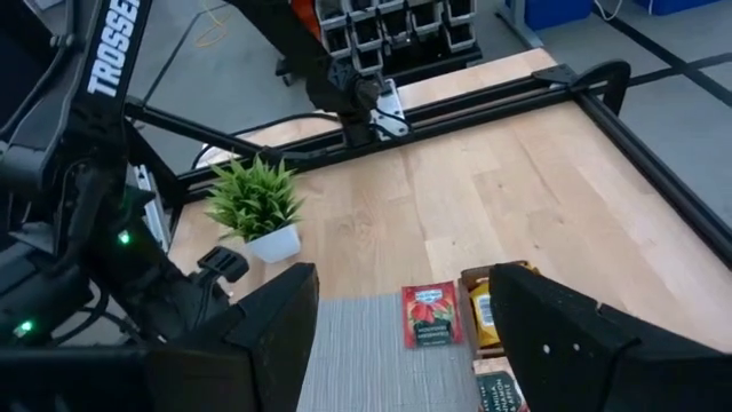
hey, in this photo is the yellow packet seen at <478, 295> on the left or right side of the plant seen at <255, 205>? right
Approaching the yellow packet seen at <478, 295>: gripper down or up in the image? down
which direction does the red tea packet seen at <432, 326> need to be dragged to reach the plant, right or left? left
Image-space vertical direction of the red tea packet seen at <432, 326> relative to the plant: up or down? down
